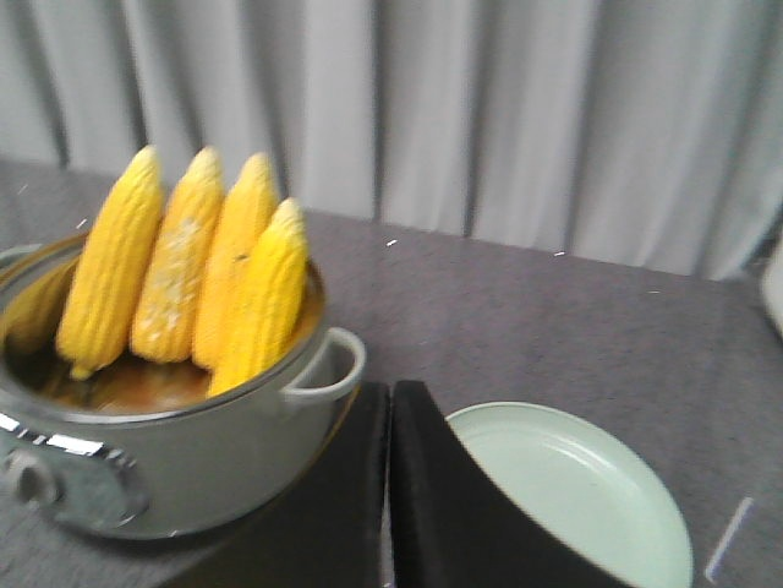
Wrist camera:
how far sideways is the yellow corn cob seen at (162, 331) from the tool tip 171 mm to the left
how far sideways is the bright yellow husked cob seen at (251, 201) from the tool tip 104 mm to the left
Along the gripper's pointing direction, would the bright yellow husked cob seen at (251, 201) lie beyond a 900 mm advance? Nope
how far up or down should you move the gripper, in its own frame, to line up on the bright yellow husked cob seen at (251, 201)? 46 mm down
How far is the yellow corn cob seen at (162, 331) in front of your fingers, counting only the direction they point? 317 mm
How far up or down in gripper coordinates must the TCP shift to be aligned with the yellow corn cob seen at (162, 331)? 137 mm down
